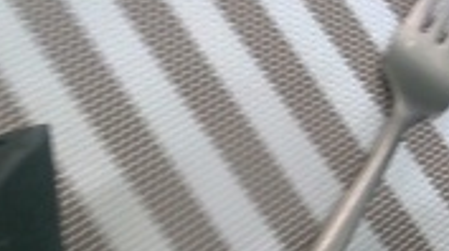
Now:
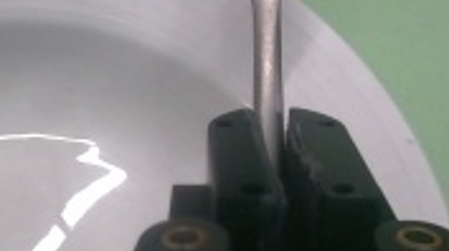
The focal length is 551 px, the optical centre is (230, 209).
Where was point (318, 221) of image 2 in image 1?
on the gripper
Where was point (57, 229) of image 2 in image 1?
out of view
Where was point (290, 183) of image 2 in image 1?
on the gripper
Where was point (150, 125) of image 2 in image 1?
out of view
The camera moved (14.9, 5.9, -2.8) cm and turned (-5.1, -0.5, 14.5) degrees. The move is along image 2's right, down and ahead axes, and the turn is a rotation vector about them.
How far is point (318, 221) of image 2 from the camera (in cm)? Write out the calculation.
Match in image 1: it moves with the camera, so can't triangulate
Estimated depth: about 8.2 cm
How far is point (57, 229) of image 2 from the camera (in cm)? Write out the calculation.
Match in image 1: out of view, so can't triangulate
Estimated depth: about 15.2 cm
